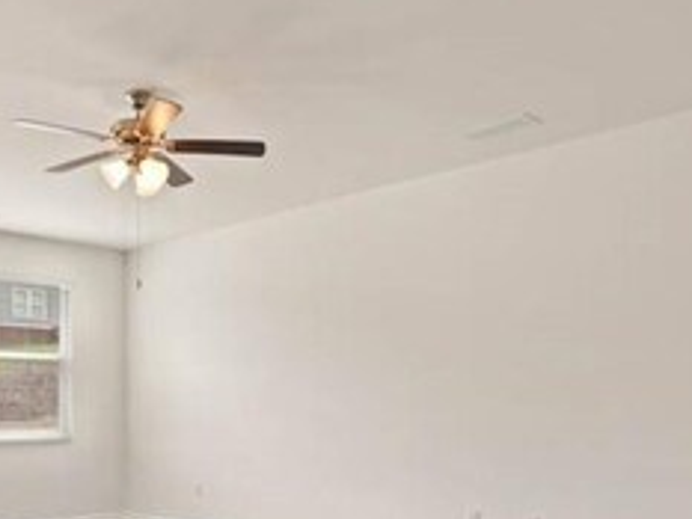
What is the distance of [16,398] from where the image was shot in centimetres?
723

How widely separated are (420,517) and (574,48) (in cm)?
324

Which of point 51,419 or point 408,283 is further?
point 51,419

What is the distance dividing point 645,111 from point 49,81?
3.14 metres

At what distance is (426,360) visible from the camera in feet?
19.0

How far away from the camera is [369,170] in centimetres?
576

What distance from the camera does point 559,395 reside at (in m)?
5.14

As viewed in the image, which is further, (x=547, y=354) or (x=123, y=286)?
(x=123, y=286)

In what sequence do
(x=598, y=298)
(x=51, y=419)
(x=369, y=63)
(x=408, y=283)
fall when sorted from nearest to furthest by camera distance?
(x=369, y=63) < (x=598, y=298) < (x=408, y=283) < (x=51, y=419)

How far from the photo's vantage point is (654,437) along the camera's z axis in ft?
15.5

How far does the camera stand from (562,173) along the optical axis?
17.4 ft

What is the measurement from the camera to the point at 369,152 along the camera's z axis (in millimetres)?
5353

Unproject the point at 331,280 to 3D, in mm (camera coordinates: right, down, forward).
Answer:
(-141, 200, 6462)

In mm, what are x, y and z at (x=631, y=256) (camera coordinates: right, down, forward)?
(1616, 29, 4990)

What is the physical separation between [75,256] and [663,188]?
5.27 meters

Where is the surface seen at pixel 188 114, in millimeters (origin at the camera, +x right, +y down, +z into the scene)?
(-846, -732, 4422)

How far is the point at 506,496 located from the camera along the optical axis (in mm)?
5258

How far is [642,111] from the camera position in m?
4.83

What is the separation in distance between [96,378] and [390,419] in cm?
339

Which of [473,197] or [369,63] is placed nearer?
[369,63]

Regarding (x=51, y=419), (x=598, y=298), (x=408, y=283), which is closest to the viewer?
(x=598, y=298)

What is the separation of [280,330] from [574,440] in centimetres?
263

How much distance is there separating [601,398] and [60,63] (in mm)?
3491
